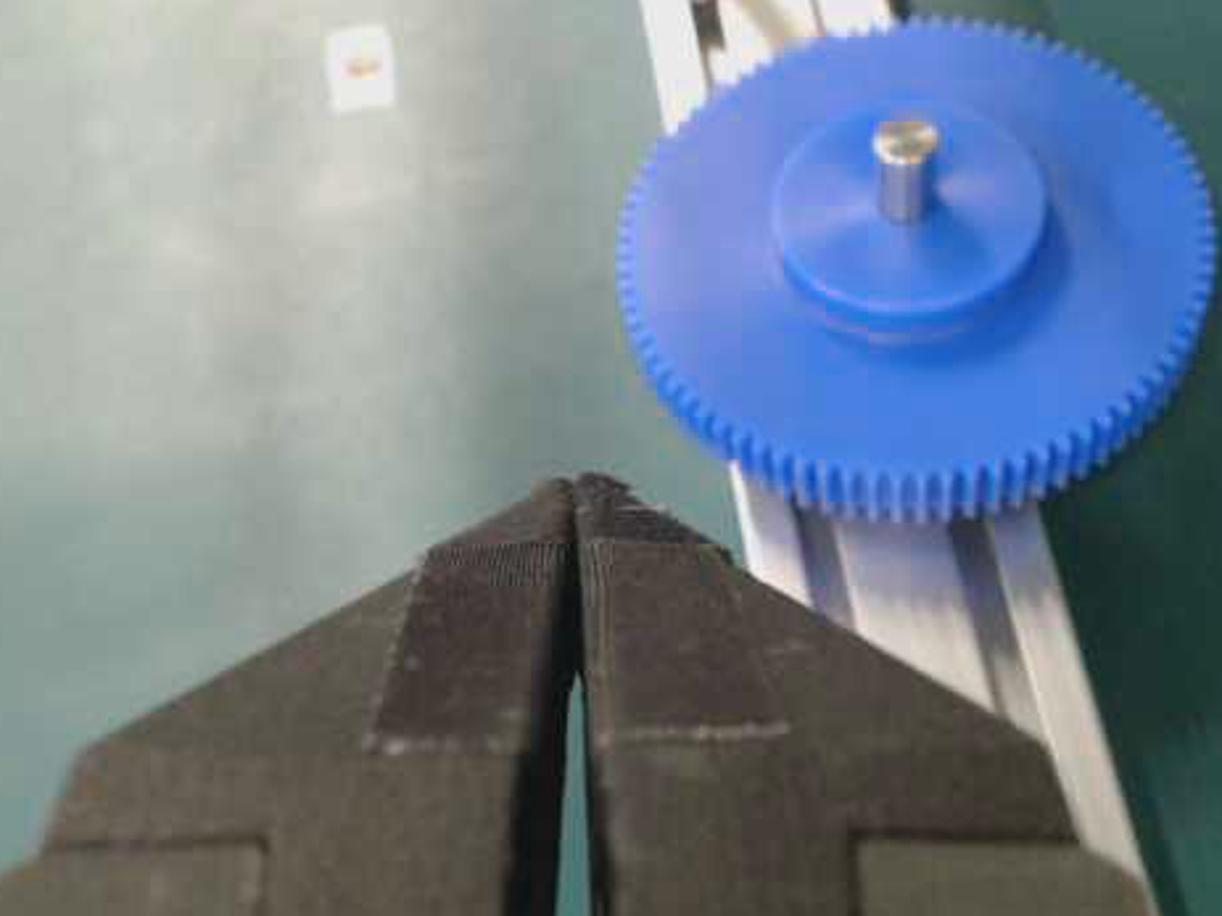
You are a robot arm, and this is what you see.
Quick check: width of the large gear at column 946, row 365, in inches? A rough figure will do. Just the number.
5
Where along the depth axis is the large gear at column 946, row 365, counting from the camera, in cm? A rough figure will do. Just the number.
33
